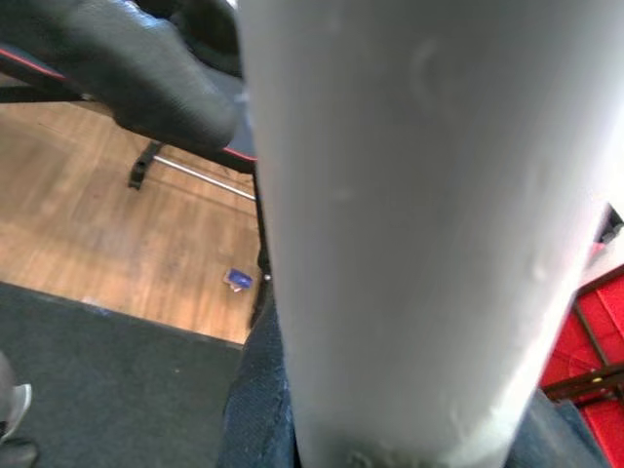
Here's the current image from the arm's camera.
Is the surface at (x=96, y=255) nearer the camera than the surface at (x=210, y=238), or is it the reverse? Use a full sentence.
In this photo, of the surface at (x=96, y=255) and the surface at (x=210, y=238), the one closer to the camera is the surface at (x=96, y=255).

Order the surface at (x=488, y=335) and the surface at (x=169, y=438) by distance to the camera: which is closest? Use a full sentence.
Depth-wise, of the surface at (x=488, y=335) and the surface at (x=169, y=438), the nearer is the surface at (x=488, y=335).

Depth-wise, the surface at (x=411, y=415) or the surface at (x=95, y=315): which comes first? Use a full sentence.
The surface at (x=411, y=415) and the surface at (x=95, y=315) differ in depth, and the closer of them is the surface at (x=411, y=415).

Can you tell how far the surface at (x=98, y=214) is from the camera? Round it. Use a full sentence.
Judging by eye, the surface at (x=98, y=214) is 96 cm from the camera.

